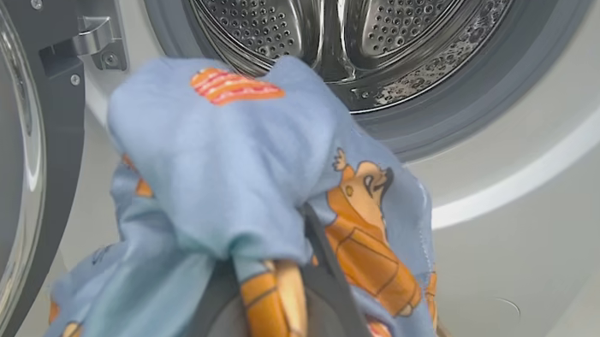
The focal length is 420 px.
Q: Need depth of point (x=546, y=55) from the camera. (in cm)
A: Estimated at 34.1 cm.
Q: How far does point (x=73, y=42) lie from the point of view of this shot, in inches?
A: The depth is 11.1 in.
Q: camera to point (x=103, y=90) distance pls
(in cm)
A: I'd say 34.2 cm.
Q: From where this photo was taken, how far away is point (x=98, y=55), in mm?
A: Around 322 mm.
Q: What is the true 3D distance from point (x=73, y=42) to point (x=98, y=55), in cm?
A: Somewhere around 4.1 cm.
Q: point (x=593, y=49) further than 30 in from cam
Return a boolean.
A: False
